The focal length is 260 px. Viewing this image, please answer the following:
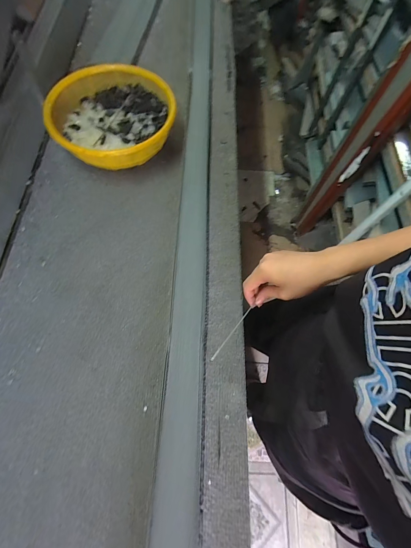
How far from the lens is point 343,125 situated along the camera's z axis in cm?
112.3

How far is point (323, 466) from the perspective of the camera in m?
0.315

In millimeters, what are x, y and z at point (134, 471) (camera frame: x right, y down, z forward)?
(-95, 262, 351)

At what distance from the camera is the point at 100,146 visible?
0.505m

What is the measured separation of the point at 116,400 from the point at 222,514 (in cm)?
19.8

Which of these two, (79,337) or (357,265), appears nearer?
(357,265)

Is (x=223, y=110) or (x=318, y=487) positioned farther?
(x=223, y=110)

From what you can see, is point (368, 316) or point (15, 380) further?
point (15, 380)

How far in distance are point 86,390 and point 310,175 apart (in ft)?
5.543

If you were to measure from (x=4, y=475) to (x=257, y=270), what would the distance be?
0.424 metres

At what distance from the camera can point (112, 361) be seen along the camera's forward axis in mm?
393

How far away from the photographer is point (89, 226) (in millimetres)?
483

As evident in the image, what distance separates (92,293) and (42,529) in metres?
0.301

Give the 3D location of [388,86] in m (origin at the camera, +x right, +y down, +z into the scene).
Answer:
(0.535, -0.550, 0.772)

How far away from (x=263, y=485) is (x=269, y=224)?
4.597ft

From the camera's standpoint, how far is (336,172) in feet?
3.510

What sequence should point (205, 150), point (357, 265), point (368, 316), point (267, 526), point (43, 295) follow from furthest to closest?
point (267, 526) → point (205, 150) → point (43, 295) → point (357, 265) → point (368, 316)

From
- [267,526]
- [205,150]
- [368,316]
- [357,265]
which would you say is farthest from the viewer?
[267,526]

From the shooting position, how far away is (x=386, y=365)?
8.45 inches

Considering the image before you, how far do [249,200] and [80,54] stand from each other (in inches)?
50.25

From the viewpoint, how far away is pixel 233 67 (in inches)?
27.90

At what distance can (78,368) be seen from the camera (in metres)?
0.389

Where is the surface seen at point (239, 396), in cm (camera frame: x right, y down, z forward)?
(5.0, 17.9, 38.4)
